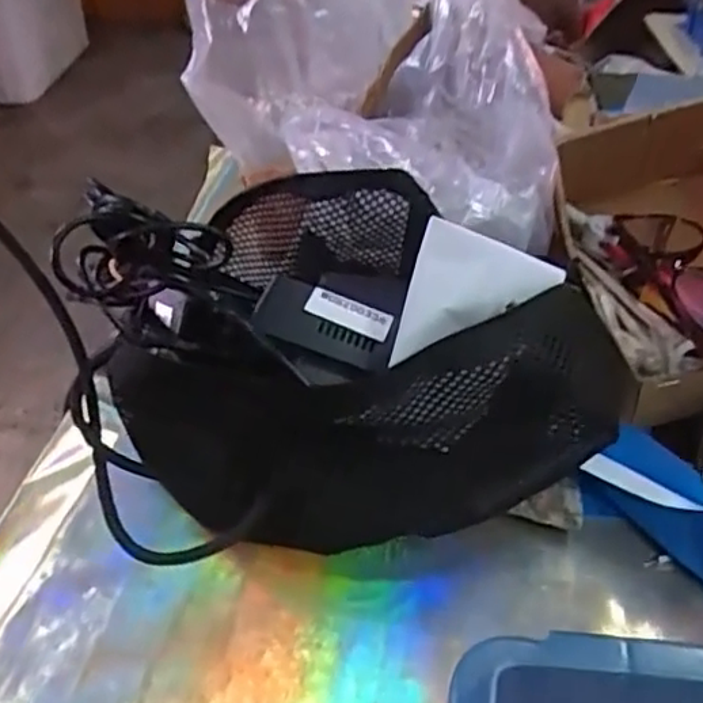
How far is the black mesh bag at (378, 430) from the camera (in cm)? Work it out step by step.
Endpoints: (134, 446), (628, 388)
Real span ~ 24.0 cm
Apparent span = sqrt((628 - 134)**2 + (446 - 388)**2) = 497 px
Focal length ~ 810 px
Depth = focal length * real span / apparent span = 810 * 24.0 / 497 = 39.1 cm
